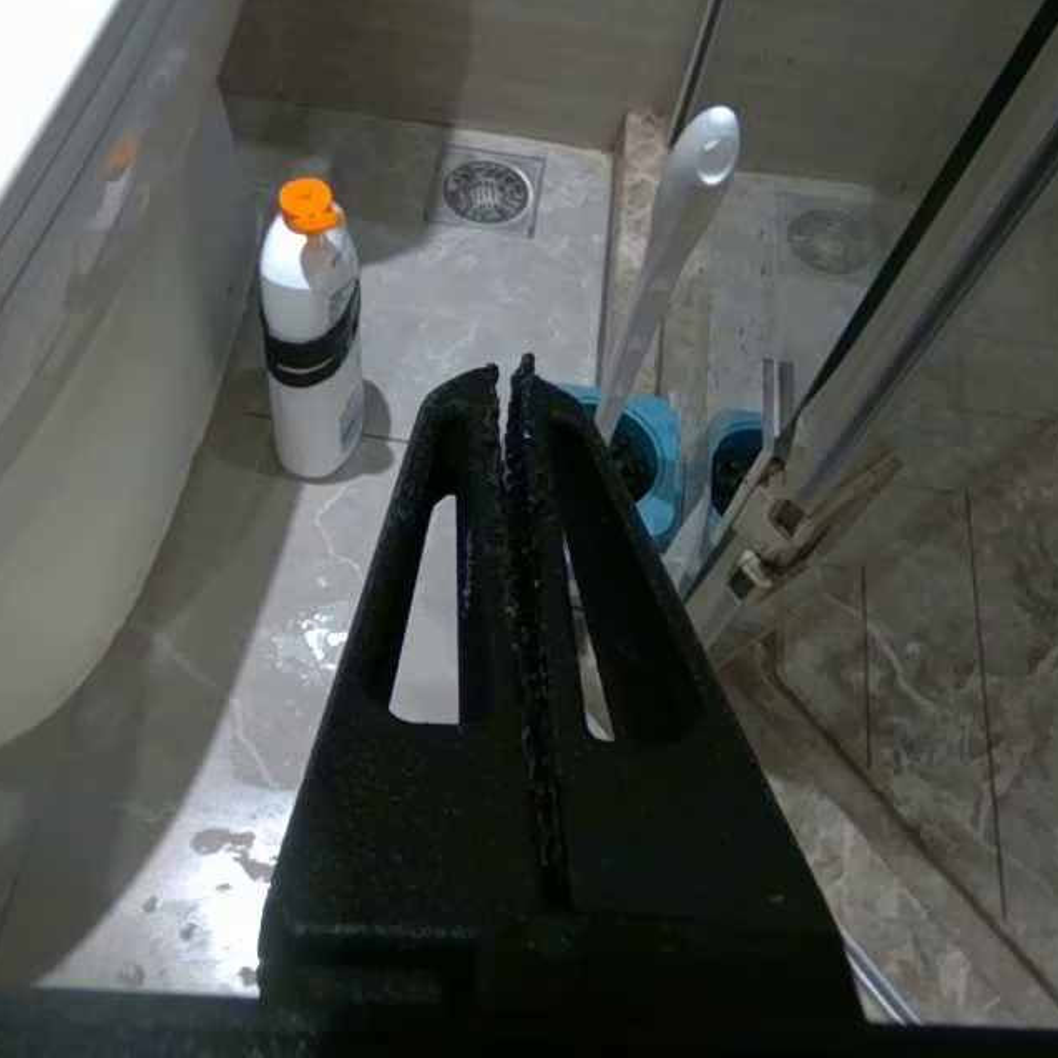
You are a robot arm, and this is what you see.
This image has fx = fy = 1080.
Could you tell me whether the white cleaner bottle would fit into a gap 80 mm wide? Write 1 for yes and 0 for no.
1
